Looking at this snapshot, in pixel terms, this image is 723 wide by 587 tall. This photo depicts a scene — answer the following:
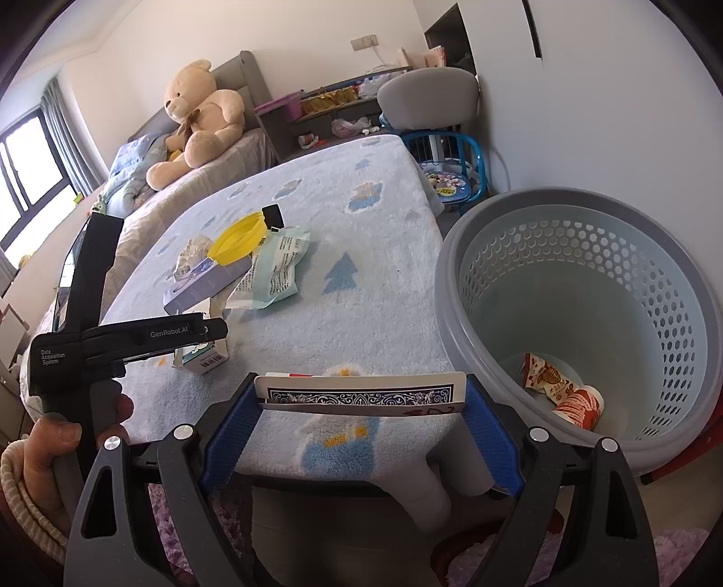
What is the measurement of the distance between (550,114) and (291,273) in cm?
56.3

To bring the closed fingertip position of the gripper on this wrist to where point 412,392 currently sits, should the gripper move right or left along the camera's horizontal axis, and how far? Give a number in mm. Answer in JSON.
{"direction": "right", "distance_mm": 18}

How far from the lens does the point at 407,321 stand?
0.647 ft

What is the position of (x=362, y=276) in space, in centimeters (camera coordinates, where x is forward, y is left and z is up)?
(24.5, 0.0, 2.4)

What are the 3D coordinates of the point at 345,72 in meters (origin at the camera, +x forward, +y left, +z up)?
(1.385, 0.110, 1.539)

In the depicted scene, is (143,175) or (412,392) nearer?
(412,392)

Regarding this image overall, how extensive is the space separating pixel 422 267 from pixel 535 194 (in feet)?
0.47

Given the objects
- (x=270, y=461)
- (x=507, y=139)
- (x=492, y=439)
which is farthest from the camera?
(x=507, y=139)

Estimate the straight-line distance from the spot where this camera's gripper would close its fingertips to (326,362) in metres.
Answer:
0.07

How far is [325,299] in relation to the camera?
0.782ft

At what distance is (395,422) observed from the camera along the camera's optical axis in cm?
14.9

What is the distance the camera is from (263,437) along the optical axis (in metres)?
0.16

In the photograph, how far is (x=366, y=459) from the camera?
0.453 ft

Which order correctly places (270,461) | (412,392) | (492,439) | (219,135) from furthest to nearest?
(219,135)
(270,461)
(412,392)
(492,439)

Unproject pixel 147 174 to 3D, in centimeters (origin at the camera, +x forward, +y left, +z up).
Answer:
(109.4, 121.5, 73.0)

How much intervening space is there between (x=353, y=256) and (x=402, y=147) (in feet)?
1.10

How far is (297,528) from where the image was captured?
45.8 cm

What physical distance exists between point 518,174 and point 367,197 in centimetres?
58.8

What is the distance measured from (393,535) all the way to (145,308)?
63.1 cm

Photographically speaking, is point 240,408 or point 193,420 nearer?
point 240,408

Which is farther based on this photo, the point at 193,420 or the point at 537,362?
the point at 537,362

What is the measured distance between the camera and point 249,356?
219mm

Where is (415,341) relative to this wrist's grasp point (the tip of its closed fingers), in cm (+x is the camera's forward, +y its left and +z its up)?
(5.4, -3.4, 1.1)

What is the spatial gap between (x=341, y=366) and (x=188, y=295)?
0.712ft

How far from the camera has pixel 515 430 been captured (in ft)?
0.23

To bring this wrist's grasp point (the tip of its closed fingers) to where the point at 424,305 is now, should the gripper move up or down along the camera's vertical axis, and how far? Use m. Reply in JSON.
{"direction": "up", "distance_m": 0.034}

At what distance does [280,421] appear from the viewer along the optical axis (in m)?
0.17
